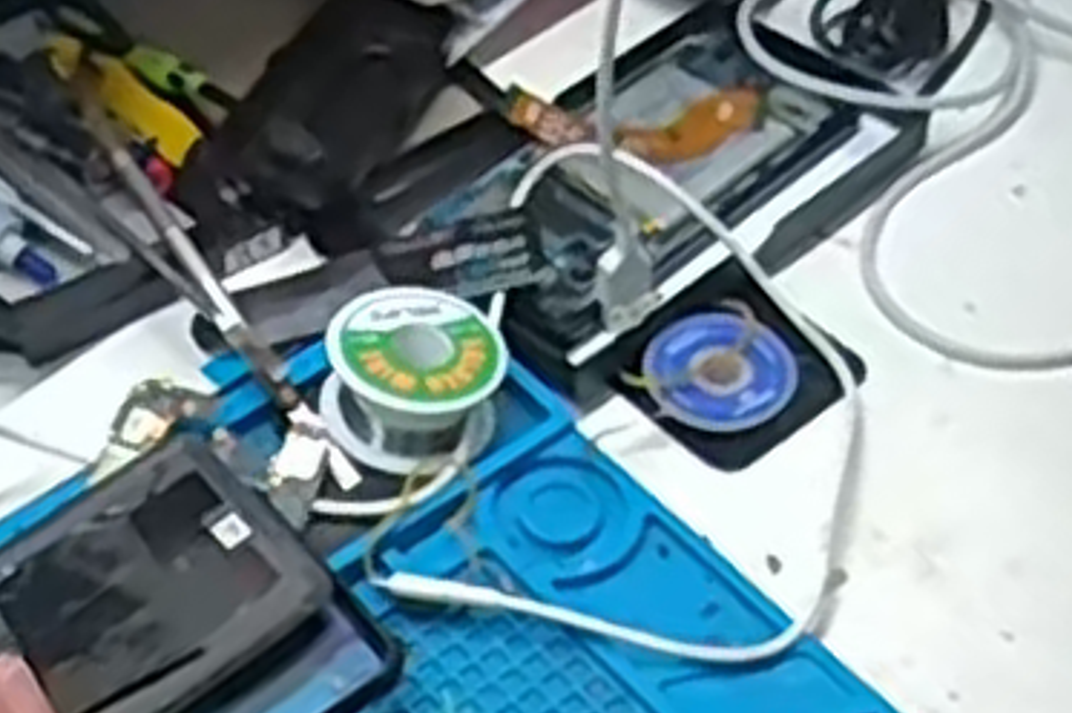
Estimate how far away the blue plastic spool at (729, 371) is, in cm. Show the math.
Endpoints: (641, 372), (799, 372)
Real span ≈ 5.0 cm
Apparent span = 799 − 641 = 158 px
Focal length ≈ 1770 px
Distance = focal length × real span / apparent span = 1770 × 5.0 / 158 = 56.0 cm
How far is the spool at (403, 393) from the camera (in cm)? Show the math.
Endpoints: (326, 378), (506, 378)
Real span ≈ 5.5 cm
Apparent span = 506 − 326 = 180 px
Distance = focal length × real span / apparent span = 1770 × 5.5 / 180 = 54.1 cm
